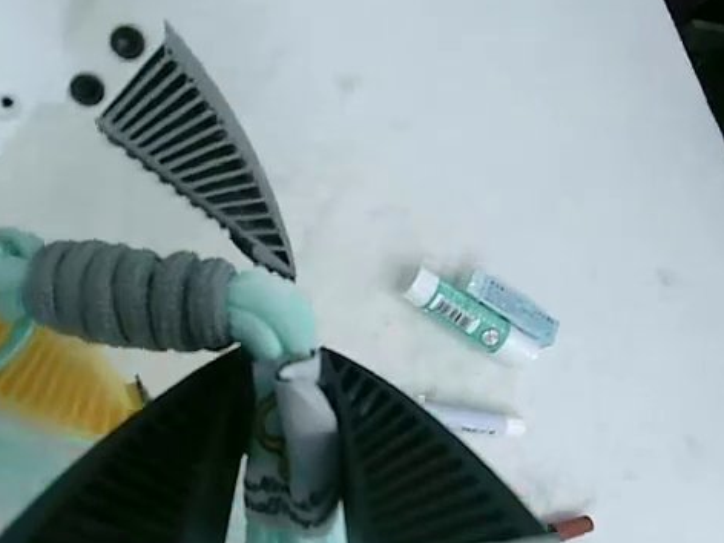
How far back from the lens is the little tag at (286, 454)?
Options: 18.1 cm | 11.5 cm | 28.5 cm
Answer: 11.5 cm
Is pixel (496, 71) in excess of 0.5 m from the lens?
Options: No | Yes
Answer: No
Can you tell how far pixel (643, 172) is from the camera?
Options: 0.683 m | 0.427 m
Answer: 0.427 m
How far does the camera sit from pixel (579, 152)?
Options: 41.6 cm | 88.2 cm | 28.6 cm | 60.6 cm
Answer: 41.6 cm
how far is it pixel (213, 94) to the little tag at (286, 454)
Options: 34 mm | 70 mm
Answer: 70 mm
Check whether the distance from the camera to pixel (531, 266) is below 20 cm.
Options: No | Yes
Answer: No
